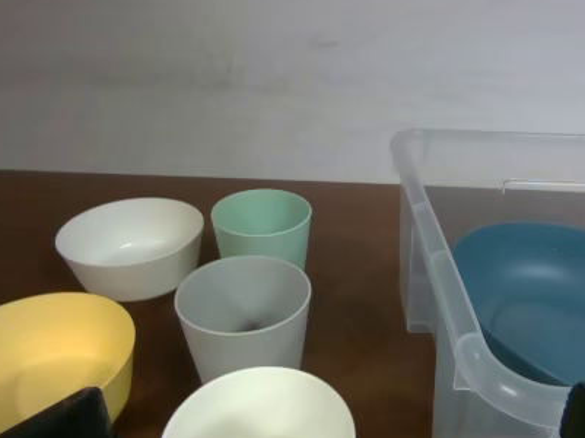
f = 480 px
To set a sponge in the opposite half of the image from the white bowl located at (129, 243), should the robot put it in the left or right half?
Answer: right
Would pushing the white cup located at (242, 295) toward the gripper mean moving it leftward in the camera's view?
Answer: no
A person stands in front of the camera, facing it. Which of their hands, right or left, is nearer to the white bowl located at (129, 243)?
Answer: right
